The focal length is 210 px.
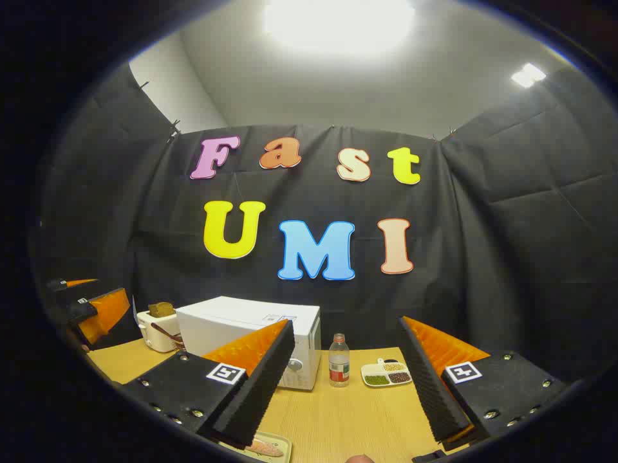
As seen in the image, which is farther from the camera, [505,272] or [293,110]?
[293,110]

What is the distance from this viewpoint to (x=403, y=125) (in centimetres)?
202.1

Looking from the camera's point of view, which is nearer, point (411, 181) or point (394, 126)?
point (411, 181)

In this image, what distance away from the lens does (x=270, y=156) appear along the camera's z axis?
3.552 ft

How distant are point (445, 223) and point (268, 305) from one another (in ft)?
3.039

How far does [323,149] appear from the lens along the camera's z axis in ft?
3.581

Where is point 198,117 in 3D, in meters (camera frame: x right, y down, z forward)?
(-1.342, -1.456, 1.772)

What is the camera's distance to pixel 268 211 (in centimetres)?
100.7

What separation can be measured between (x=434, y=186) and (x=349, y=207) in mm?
511

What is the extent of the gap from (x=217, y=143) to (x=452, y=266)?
1.531 m

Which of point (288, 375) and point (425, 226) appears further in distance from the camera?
point (425, 226)

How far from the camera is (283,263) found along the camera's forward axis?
3.096ft

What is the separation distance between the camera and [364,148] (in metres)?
1.087

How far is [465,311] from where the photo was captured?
0.668m

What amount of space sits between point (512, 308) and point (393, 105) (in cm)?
238.7

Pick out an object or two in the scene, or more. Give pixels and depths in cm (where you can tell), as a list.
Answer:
- microwave (241, 324): 47.4 cm
- table (351, 417)
- small bottle (337, 360): 46.1 cm

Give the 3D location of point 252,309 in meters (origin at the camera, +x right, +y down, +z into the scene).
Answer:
(-0.201, 0.292, 0.631)

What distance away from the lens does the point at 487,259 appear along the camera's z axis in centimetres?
60.3
